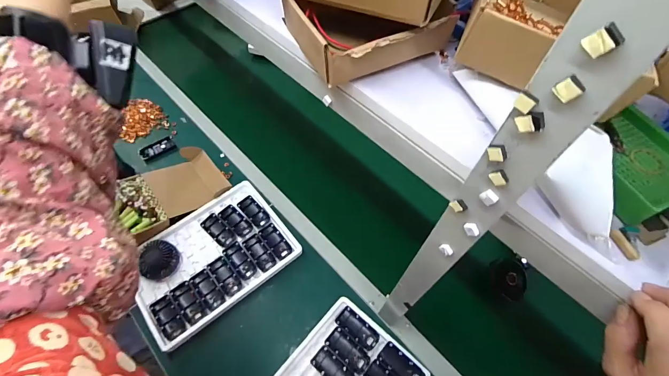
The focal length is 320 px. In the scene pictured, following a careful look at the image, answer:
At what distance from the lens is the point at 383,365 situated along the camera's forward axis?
653mm

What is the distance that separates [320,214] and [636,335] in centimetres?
85.9

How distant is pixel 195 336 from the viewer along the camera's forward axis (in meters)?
0.695

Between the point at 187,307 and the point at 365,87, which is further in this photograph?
the point at 187,307

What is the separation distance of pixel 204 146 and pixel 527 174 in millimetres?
899

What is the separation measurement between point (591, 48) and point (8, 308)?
32.3 centimetres

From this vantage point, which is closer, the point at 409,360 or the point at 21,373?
the point at 21,373

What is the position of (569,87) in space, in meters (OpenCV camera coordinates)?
(0.125, -0.053, 0.170)

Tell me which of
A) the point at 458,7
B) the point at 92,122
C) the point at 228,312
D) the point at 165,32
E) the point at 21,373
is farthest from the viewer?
the point at 165,32

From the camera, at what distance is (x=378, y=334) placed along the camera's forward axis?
0.681 m

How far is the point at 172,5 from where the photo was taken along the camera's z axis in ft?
4.420

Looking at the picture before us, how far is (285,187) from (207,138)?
27.7 centimetres

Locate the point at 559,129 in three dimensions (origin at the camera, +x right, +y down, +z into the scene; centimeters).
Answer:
(13.4, -3.5, 19.2)

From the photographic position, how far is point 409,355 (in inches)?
26.33

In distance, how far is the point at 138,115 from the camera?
3.388 ft

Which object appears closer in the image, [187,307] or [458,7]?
[458,7]

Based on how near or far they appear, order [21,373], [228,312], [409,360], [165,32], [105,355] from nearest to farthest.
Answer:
1. [21,373]
2. [105,355]
3. [409,360]
4. [228,312]
5. [165,32]

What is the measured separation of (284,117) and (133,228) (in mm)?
508

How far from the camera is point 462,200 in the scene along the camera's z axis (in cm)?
28.9

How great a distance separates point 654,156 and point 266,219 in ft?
2.300

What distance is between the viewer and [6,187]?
8.27 inches

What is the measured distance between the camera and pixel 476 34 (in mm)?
290

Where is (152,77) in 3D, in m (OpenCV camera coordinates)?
(-0.625, -0.379, 1.101)
